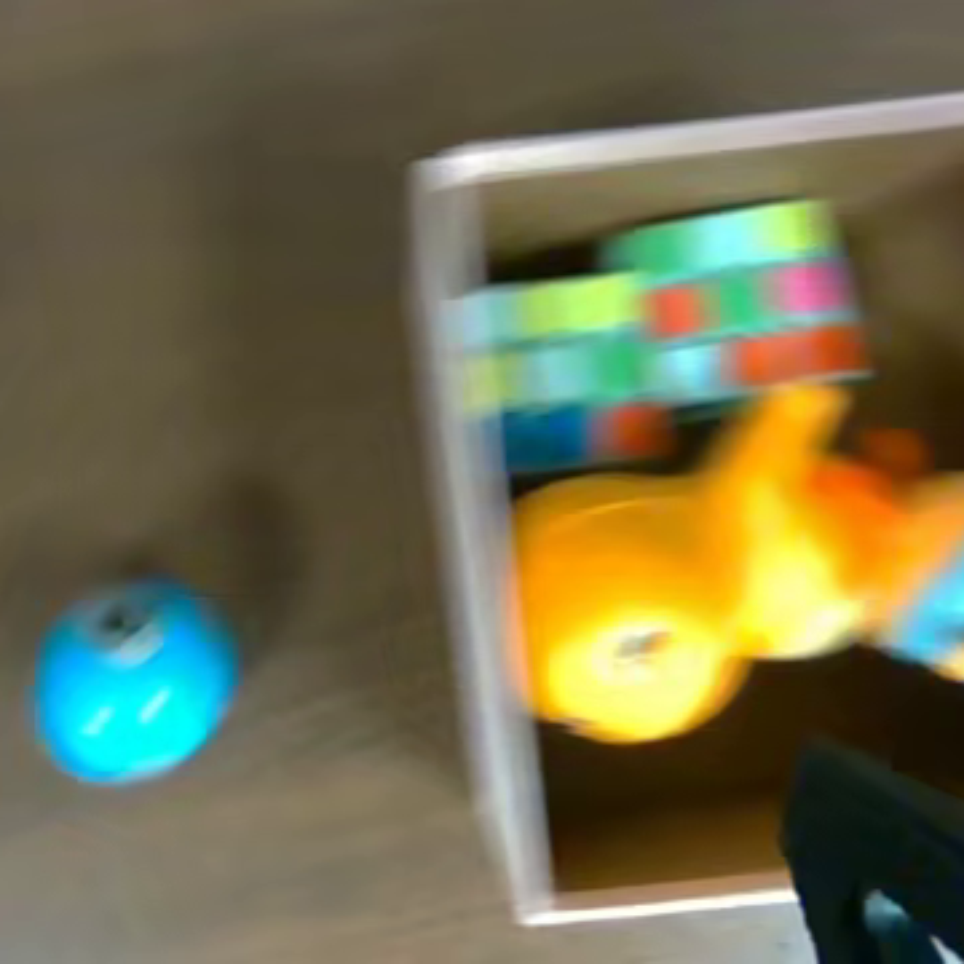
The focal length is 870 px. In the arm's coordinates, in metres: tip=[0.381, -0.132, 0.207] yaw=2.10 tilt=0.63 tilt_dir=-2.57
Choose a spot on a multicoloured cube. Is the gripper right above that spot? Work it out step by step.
Multicoloured cube: at (713, 317)
Where the gripper would land: (396, 683)
Offset right in the picture ≈ 0.097 m
Offset up in the picture ≈ 0.114 m
Picture right, in the arm's axes = (cos(yaw), sin(yaw)) = (cos(2.10), sin(2.10)) = (-0.505, 0.863)
Picture up, in the arm's axes = (-sin(yaw), cos(yaw)) = (-0.863, -0.505)
Move = offset right × picture right + offset up × picture up = 0.097 × (-0.505, 0.863) + 0.114 × (-0.863, -0.505) = (-0.147, 0.026) m
Goal = tip + move = (0.381, -0.132) + (-0.147, 0.026) = (0.234, -0.106) m
Length of the move = √((-0.147)² + 0.026²) = 0.149 m
Lined up (within 0.02 m)? 0.149 ≥ 0.02, so no
